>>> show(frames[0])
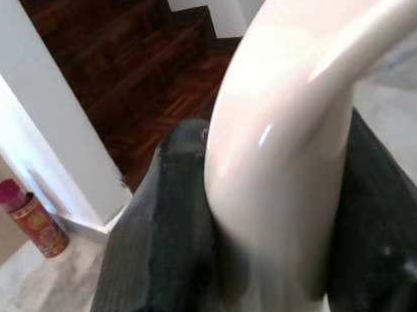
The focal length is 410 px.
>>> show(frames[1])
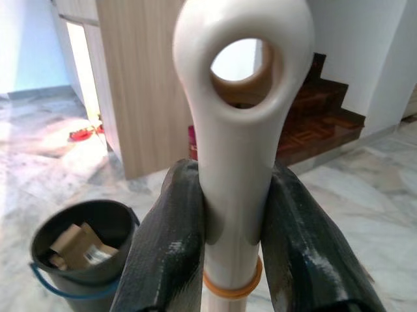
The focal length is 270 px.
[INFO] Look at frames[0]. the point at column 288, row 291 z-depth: 6.9 centimeters
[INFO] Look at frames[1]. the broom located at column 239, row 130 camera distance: 6.0 centimeters
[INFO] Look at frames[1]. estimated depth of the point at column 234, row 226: 7.8 centimeters
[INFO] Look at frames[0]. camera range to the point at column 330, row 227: 6.3 centimeters
